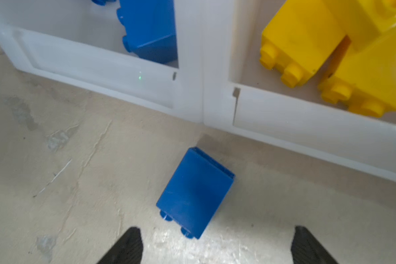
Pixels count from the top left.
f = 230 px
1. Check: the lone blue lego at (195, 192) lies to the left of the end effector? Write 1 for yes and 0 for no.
1
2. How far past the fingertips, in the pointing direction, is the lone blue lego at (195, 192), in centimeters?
The gripper's remaining advance to be level with the lone blue lego at (195, 192) is 4 centimeters.
